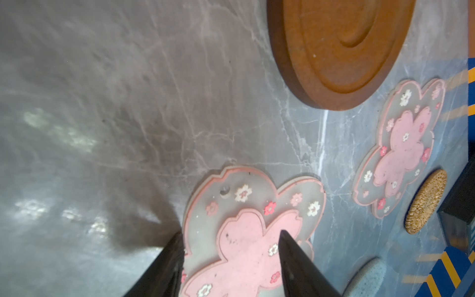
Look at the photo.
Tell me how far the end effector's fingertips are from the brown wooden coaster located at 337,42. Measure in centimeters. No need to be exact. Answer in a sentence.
Measured from the fingertips, the brown wooden coaster located at 337,42 is 12 centimeters away.
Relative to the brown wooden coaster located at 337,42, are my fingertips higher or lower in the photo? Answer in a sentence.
In the photo, the fingertips appear lower than the brown wooden coaster located at 337,42.
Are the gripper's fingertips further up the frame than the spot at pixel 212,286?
Yes.
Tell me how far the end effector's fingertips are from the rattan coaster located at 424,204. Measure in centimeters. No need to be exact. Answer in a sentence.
Measured from the fingertips, the rattan coaster located at 424,204 is 35 centimeters away.
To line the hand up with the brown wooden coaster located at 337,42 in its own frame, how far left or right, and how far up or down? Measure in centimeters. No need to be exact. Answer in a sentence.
To line the gripper up with the brown wooden coaster located at 337,42 in its own frame, it should move 6 centimeters right and 9 centimeters up.
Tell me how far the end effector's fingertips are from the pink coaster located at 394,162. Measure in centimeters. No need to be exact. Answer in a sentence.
Measured from the fingertips, the pink coaster located at 394,162 is 20 centimeters away.
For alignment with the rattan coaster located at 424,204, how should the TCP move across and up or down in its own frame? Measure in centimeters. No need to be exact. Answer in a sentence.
The alignment correction needed for the rattan coaster located at 424,204 in the gripper frame is 30 centimeters right and 11 centimeters down.
